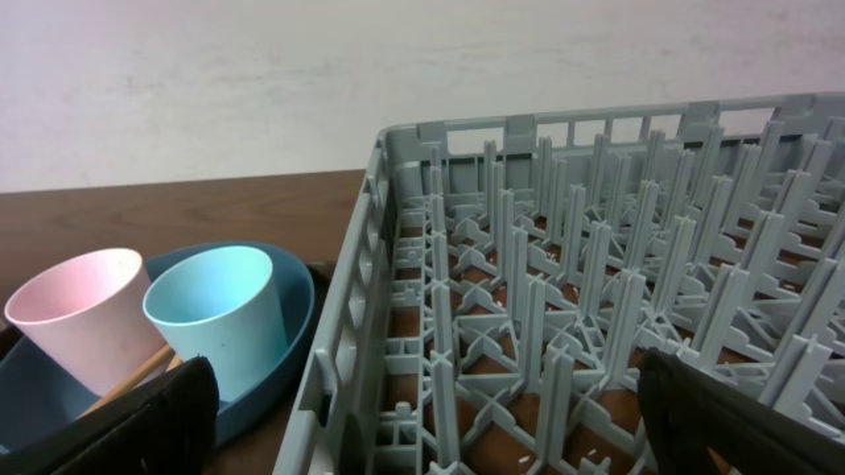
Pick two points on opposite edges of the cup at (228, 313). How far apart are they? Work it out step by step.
True size ≈ 6.8 cm
Opposite edges: (179, 353), (272, 278)
Size in pixels = √((272 - 179)² + (353 - 278)²) = 119 px
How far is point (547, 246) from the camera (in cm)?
40.3
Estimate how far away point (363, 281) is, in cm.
27.1
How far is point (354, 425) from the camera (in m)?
0.215
